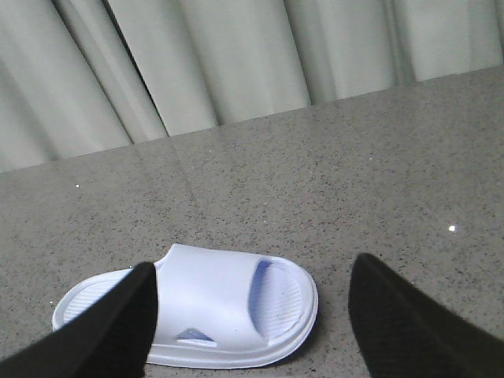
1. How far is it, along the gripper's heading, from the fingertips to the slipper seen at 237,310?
13.3 cm.
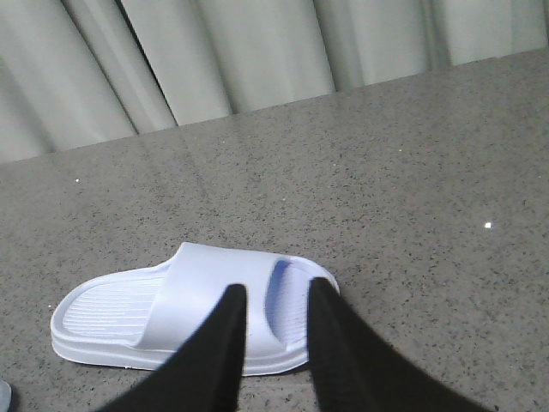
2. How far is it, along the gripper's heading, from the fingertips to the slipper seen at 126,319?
18.3 cm.
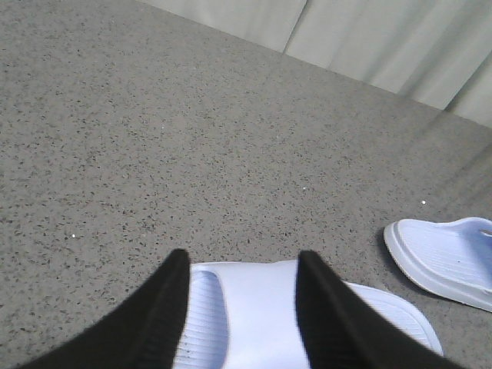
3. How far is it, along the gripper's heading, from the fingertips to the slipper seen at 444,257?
22.6 cm.
